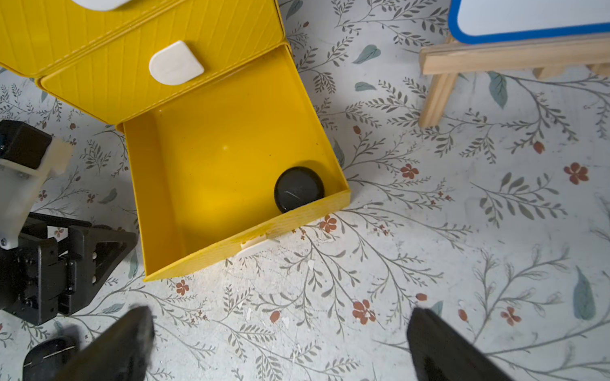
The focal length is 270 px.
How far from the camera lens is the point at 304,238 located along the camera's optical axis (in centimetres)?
27.6

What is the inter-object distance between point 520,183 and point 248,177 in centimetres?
25.5

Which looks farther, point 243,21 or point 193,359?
point 193,359

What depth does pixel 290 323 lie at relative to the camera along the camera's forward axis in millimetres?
262

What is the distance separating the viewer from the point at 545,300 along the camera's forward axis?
23.5 cm

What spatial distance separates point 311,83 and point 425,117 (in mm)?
129

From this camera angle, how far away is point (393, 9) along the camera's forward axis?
31.6 cm

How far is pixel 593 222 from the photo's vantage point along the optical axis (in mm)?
241

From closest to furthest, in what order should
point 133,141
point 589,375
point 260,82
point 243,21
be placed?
point 243,21, point 589,375, point 133,141, point 260,82

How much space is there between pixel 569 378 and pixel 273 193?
26.3 centimetres

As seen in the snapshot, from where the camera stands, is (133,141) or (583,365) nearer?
(583,365)

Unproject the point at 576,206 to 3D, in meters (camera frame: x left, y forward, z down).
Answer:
(-0.222, 0.245, 0.011)

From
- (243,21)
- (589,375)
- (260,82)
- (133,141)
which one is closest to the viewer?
(243,21)

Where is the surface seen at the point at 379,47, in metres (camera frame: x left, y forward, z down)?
(-0.084, 0.309, -0.154)

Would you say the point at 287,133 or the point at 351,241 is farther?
the point at 287,133

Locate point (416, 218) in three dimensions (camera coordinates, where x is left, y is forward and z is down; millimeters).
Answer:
(-101, 264, 23)

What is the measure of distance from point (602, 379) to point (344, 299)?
18.0cm

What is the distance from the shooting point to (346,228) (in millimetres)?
272

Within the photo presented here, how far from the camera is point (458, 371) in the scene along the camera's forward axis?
0.08m

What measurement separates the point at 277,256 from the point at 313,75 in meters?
0.20

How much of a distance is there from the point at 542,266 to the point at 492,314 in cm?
5.4

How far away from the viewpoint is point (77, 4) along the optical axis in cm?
14.6

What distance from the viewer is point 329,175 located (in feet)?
0.93
